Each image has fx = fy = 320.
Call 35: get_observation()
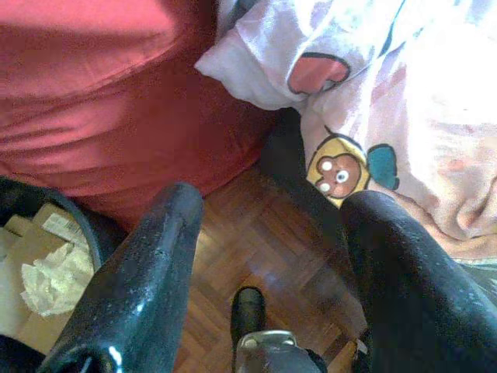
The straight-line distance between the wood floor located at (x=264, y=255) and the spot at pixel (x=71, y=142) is 0.472 m.
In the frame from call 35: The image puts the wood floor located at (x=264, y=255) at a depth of 0.688 m.
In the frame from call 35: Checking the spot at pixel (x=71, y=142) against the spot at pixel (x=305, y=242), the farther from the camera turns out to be the spot at pixel (x=305, y=242).
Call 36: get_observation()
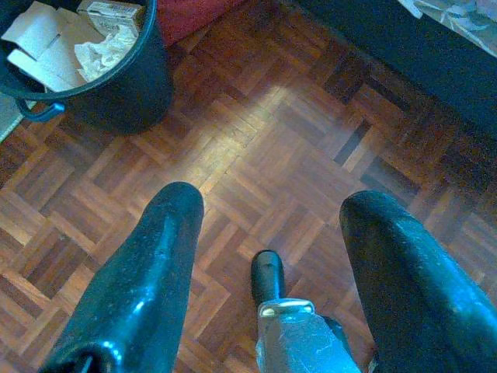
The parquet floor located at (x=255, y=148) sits 0.710 m from the camera.
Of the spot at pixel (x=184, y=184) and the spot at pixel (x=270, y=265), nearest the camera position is the spot at pixel (x=184, y=184).
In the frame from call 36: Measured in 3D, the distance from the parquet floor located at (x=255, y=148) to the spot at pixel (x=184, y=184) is 0.620 m.
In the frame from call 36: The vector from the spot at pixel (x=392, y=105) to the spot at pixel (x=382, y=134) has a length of 0.074 m.
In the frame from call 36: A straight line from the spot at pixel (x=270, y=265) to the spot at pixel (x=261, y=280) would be 0.037 m long.
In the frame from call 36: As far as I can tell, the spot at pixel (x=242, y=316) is 0.655 m from the camera.
